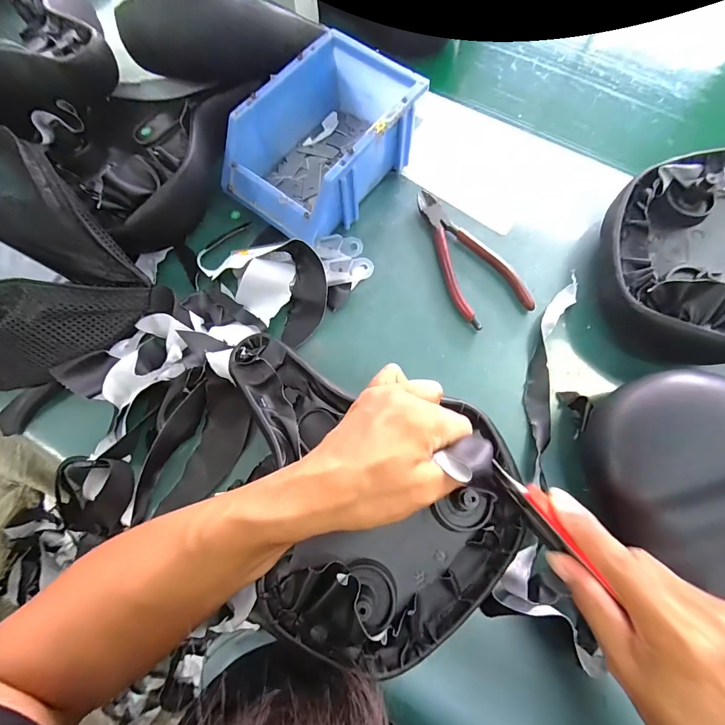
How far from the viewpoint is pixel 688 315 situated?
286mm

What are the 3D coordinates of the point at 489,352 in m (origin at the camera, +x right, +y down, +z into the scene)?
(0.115, -0.009, 0.336)

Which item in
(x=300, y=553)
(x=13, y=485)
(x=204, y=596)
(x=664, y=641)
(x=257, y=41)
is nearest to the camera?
(x=664, y=641)

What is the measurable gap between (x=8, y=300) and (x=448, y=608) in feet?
1.292

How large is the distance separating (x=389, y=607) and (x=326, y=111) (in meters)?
0.469

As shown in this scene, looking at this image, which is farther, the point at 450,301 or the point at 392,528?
the point at 450,301

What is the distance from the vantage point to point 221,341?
1.038 ft

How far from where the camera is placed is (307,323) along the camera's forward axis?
0.342 m

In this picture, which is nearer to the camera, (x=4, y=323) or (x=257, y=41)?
(x=4, y=323)

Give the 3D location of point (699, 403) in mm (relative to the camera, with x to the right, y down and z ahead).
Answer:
(223, 27, 245)

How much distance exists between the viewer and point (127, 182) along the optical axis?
305 mm

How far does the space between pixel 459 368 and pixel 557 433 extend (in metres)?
0.099

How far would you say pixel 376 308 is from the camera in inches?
13.89

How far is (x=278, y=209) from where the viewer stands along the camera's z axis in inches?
13.46

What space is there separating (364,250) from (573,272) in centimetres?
20.2

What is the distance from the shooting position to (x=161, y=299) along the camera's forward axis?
0.333m

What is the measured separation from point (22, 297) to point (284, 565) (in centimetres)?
28.2

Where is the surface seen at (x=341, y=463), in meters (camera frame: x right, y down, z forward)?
(-0.011, 0.052, 0.191)

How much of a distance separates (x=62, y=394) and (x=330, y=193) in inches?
11.62

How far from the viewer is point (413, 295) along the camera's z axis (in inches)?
13.99

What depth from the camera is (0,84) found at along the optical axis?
312 mm

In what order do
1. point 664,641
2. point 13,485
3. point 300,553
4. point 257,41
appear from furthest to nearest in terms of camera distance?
point 13,485
point 257,41
point 300,553
point 664,641

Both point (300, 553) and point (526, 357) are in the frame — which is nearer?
point (300, 553)
